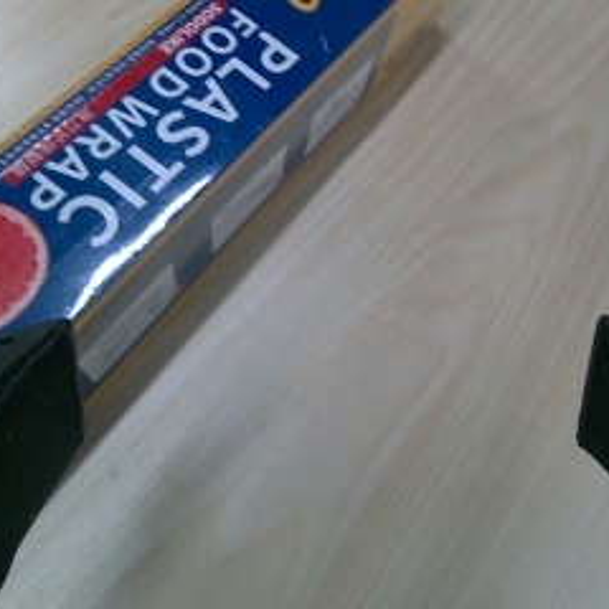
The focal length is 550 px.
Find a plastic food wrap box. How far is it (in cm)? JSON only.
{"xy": [92, 216], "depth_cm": 13.6}
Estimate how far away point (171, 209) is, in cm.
14.1
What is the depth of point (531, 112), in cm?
23.2
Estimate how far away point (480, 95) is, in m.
0.233
